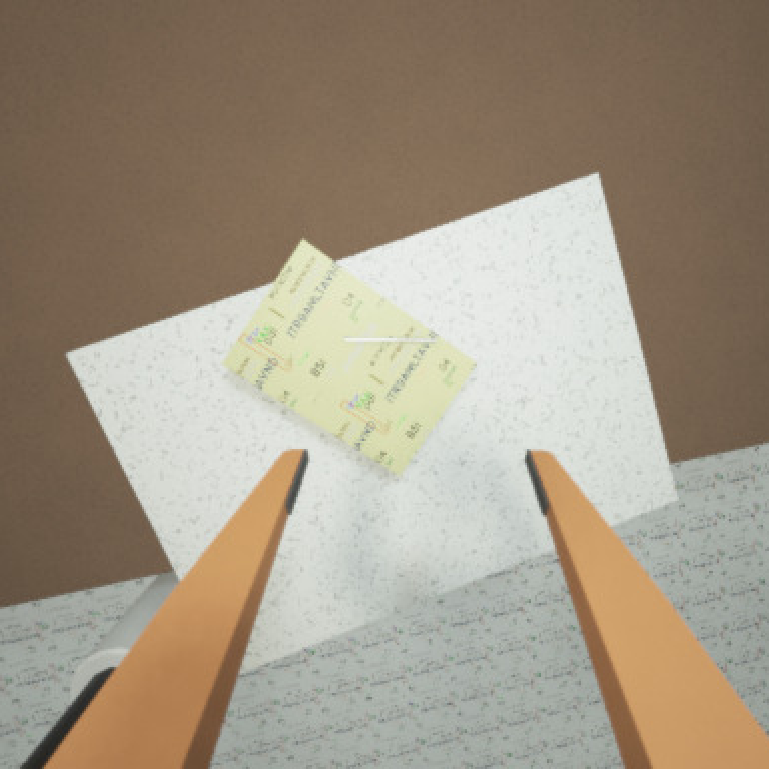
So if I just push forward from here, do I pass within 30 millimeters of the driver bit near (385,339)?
Nope.
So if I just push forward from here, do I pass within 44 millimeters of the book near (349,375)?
Nope.
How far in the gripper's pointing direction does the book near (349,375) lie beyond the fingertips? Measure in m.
0.175 meters.
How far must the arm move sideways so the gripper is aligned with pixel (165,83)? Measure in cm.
21.7 centimeters to the left.
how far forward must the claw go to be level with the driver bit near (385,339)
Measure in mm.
189 millimeters.
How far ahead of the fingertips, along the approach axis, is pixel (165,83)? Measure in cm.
29.8 centimeters.
